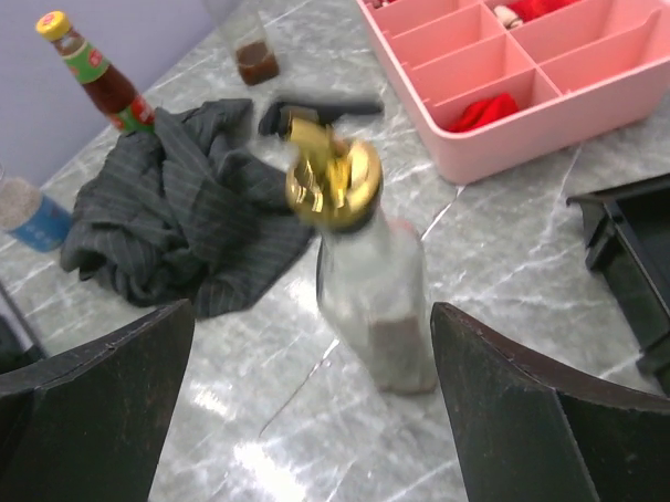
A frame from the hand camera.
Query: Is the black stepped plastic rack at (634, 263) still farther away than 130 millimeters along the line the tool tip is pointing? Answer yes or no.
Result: No
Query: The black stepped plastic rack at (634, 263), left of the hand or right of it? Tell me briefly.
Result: I'd say right.
